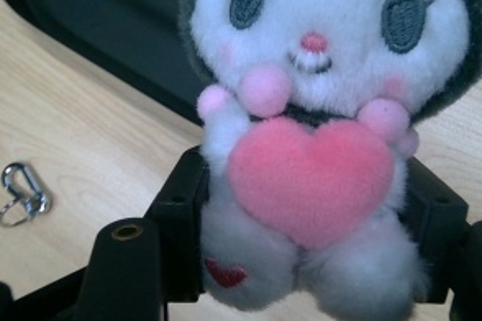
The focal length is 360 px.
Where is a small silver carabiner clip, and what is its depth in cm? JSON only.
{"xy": [31, 198], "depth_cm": 26.9}
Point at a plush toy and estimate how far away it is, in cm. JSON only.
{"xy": [338, 48], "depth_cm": 5.7}
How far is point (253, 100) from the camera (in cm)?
6.0
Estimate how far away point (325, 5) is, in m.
0.056
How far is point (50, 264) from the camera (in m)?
0.268
